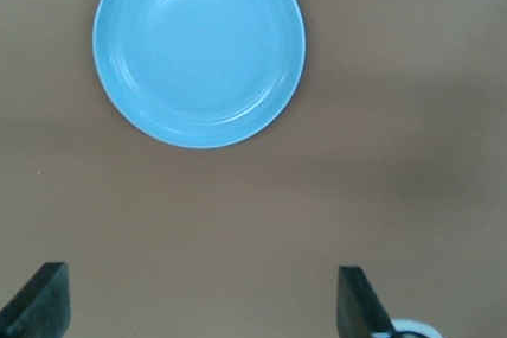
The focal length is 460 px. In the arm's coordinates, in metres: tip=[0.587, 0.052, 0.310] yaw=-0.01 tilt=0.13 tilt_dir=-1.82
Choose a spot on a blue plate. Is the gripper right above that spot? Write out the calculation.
Blue plate: at (199, 33)
Going straight down, the gripper lands at: (232, 96)
Offset right in the image ~ -0.031 m
Offset up in the image ~ 0.062 m
Image right, in the arm's axes = (cos(yaw), sin(yaw)) = (cos(-0.01), sin(-0.01)) = (1.000, -0.010)
Image up, in the arm's axes = (-sin(yaw), cos(yaw)) = (0.010, 1.000)
Move = offset right * image right + offset up * image up = -0.031 * (1.000, -0.010) + 0.062 * (0.010, 1.000) = (-0.030, 0.062) m
New position = tip + move = (0.587, 0.052) + (-0.030, 0.062) = (0.557, 0.114) m
Length of the move = sqrt((-0.030)**2 + 0.062**2) = 0.069 m
Lined up (within 0.02 m)? 0.069 >= 0.02, so no
